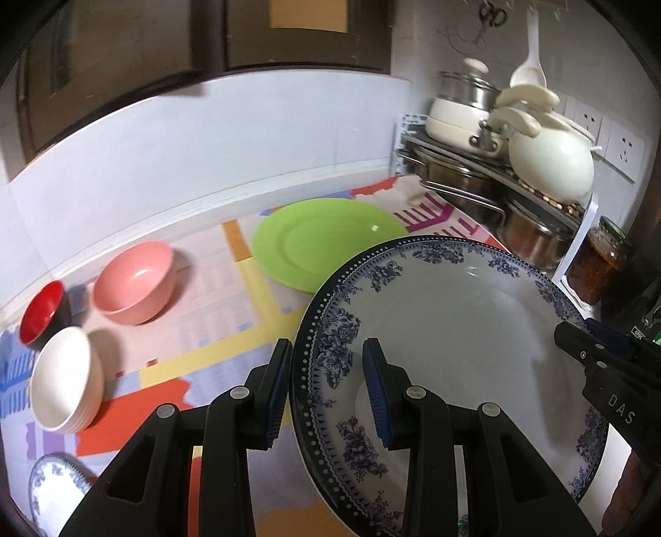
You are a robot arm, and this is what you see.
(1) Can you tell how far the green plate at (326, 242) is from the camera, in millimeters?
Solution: 358 mm
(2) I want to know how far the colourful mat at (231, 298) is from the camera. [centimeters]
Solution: 28.8 cm
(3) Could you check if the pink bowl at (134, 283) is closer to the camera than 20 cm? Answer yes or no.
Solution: No
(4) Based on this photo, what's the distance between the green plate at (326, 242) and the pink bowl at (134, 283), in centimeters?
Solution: 28.3 cm
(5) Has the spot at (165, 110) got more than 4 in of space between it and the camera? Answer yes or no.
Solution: Yes
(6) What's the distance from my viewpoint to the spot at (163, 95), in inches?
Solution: 8.6 in
